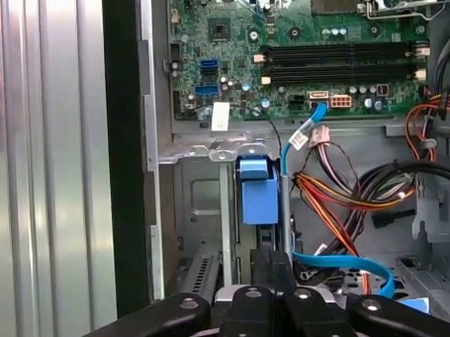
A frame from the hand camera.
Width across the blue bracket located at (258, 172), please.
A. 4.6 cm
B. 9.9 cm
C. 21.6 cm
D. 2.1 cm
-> D
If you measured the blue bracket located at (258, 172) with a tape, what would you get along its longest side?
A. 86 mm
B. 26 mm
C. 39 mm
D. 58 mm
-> C
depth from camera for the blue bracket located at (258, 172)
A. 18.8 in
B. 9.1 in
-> B
